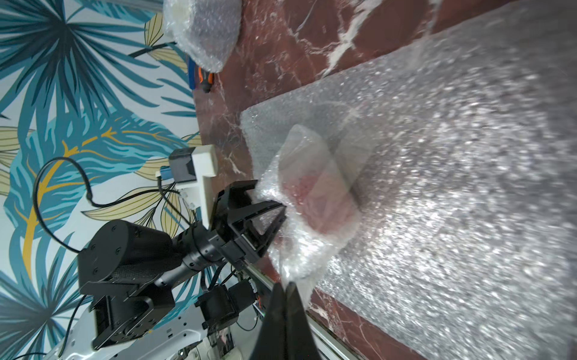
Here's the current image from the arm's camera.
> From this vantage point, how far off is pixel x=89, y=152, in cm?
55.6 cm.
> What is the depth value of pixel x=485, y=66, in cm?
14.4 cm.
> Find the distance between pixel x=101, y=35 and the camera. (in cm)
55.0 cm.
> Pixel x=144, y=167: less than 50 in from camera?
Yes.
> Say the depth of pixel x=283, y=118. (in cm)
32.5 cm.
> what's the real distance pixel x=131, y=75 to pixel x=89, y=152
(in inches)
9.3 in.
